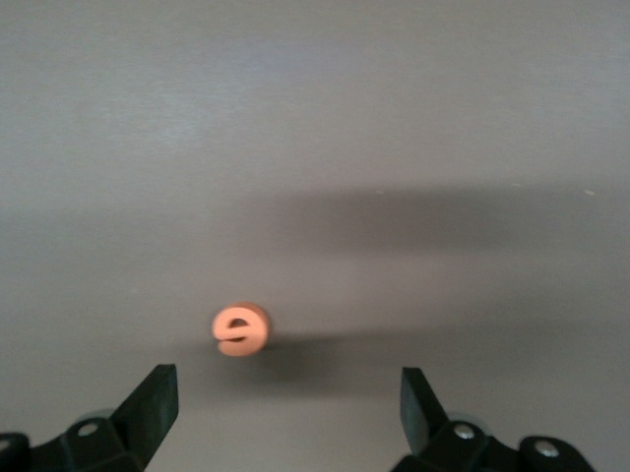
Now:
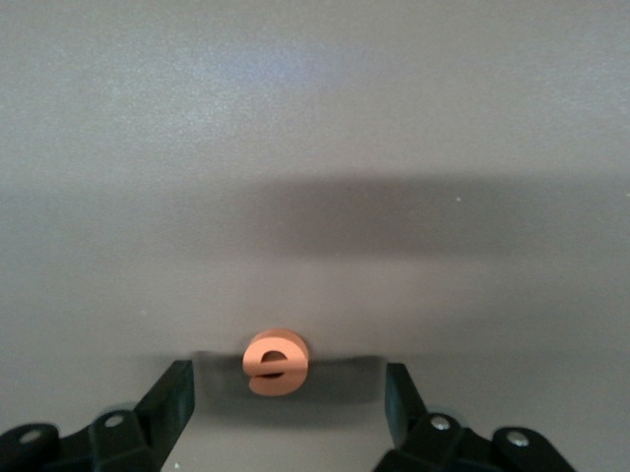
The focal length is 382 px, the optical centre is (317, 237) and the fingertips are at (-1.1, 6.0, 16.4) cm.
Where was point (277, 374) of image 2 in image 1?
[241, 338]
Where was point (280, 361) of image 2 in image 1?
[243, 327]
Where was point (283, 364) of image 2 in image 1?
[246, 330]
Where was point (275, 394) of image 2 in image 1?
[239, 355]
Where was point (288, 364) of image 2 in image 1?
[251, 330]
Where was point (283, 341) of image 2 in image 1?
[247, 311]
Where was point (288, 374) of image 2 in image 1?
[251, 338]
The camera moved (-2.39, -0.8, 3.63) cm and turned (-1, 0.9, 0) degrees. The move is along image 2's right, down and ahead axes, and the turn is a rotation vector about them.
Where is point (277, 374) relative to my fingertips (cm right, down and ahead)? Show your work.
In image 1: (241, 338)
Lens distortion: small
Without the rotation = (241, 338) rotated by (1, -0.9, 0) degrees = (235, 331)
Shift in y = 331 - 374 = -43 px
Pixels from centre = 331 - 237 = 94 px
Depth = (focal length * move down - pixels from centre * move ahead) / shift = (382 * (-0.8) - 94 * 3.63) / (-43) = (-305.6 - 341.22) / (-43) = -646.82 / (-43) = 15.0 cm
Right of the camera = (x - centre x) * depth / focal length = (277 - 317) * 15.0 / 382 = -1.6 cm
Down from the camera = (y - centre y) * depth / focal length = (374 - 237) * 15.0 / 382 = 5.4 cm
Offset = (right, down, depth) - fingertips = (-1.6, 5.4, 15.0) - (-1.1, 6.0, 16.4) = (-0.5, -0.6, -1.4) cm
Between the fingers? yes
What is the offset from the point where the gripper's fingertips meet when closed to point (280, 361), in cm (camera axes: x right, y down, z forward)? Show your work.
In image 1: (243, 327)
Lens distortion: small
Without the rotation = (243, 327) rotated by (1, -0.9, 0) degrees = (237, 320)
Shift in x = 237 - 280 = -43 px
Pixels from centre = 237 - 317 = -80 px
Depth = (focal length * move right - pixels from centre * move ahead) / shift = (382 * (-2.39) - (-80) * 3.63) / (-43) = (-912.98 - (-290.4)) / (-43) = -622.58 / (-43) = 14.5 cm
Right of the camera = (x - centre x) * depth / focal length = (280 - 317) * 14.5 / 382 = -1.4 cm
Down from the camera = (y - centre y) * depth / focal length = (361 - 237) * 14.5 / 382 = 4.7 cm
Offset = (right, down, depth) - fingertips = (-1.4, 4.7, 14.5) - (-1.1, 6.0, 16.4) = (-0.3, -1.3, -1.9) cm
Between the fingers? maybe
